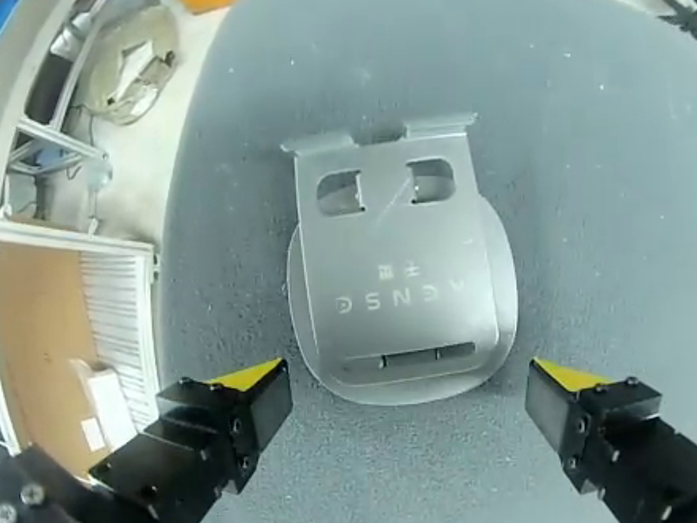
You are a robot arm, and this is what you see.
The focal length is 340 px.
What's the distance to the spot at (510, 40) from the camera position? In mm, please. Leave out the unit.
122

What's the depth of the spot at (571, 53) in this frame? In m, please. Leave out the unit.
0.116

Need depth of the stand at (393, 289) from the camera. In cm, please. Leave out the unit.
10.4

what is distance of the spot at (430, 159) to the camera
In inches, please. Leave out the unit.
4.1

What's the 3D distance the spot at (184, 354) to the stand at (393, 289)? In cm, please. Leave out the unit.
10.3

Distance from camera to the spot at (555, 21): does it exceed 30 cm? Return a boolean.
False

